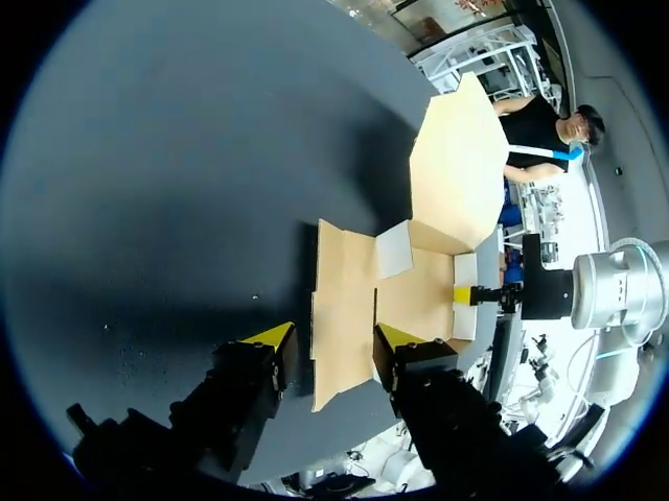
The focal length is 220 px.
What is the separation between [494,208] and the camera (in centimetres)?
25.0

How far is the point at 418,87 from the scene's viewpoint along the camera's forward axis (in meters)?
0.339

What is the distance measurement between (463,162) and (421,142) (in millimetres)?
61

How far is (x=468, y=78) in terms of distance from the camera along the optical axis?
0.430ft

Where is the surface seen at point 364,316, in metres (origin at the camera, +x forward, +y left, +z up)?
(0.182, -0.024, -0.062)

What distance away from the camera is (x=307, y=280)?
0.155 meters

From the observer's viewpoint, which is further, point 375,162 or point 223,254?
point 375,162

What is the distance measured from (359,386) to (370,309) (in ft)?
0.251

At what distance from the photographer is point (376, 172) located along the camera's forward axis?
21.5cm

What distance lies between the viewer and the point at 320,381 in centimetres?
13.5

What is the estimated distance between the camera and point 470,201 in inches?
7.98

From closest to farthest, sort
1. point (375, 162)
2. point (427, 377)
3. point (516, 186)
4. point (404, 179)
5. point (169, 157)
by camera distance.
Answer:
point (427, 377) < point (169, 157) < point (375, 162) < point (404, 179) < point (516, 186)

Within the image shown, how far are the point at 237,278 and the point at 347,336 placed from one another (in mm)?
98

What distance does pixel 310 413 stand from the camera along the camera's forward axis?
0.141m

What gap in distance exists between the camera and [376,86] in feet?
0.797

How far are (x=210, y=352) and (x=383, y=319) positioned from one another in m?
0.149

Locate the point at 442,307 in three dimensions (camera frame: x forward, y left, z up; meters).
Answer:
(0.274, -0.148, -0.087)

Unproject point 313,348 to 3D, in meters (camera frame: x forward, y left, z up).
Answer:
(0.138, 0.016, -0.070)

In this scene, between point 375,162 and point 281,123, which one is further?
point 375,162

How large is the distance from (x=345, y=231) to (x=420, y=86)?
1.317ft

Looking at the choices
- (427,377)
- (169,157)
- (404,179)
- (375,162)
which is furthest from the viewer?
(404,179)

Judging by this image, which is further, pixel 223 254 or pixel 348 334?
pixel 348 334

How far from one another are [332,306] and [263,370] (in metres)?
0.093
